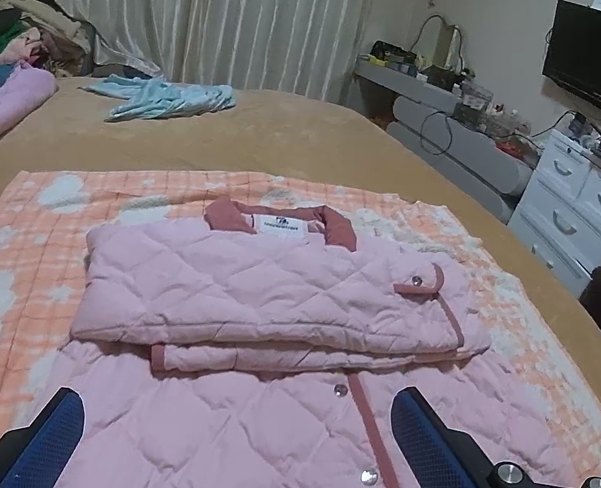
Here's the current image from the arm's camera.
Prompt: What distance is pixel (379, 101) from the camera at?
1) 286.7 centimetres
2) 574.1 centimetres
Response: 1)

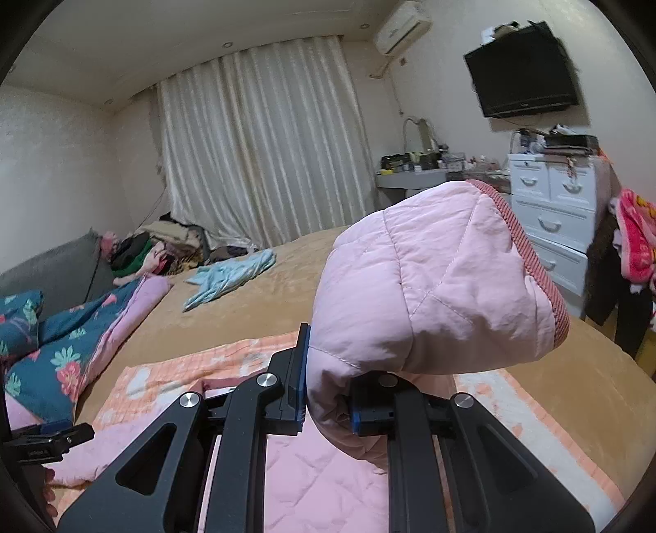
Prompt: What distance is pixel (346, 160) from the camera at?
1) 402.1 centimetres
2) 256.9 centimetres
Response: 2)

